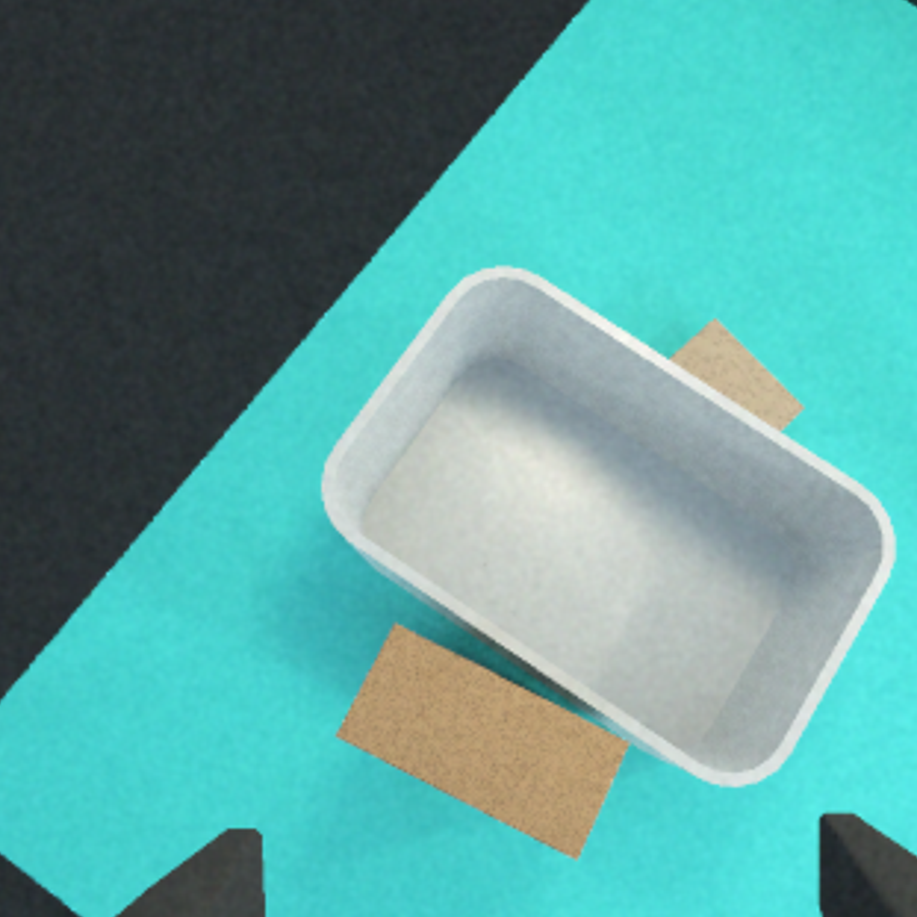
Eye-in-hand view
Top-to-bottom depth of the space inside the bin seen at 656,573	14.9 cm
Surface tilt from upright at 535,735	90°
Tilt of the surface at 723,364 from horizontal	0°
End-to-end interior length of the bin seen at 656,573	28.6 cm
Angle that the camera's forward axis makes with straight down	13°
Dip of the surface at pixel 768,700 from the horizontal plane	90°
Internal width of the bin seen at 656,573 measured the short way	17.6 cm
